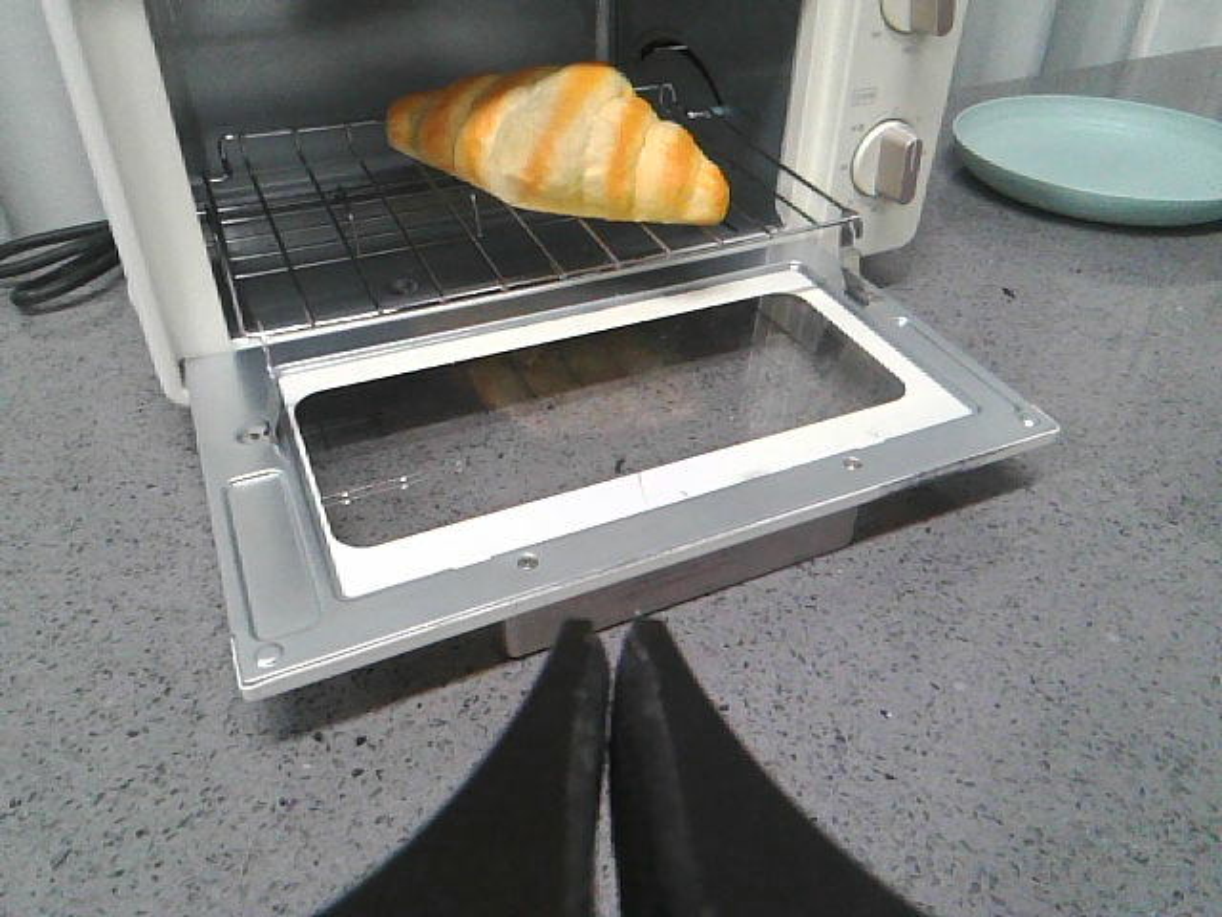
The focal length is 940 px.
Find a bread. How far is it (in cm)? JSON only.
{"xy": [554, 138], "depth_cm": 35.3}
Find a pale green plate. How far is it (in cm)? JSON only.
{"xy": [1110, 161], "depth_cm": 62.0}
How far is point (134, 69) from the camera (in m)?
0.285
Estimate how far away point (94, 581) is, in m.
0.324
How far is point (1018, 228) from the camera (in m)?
0.553
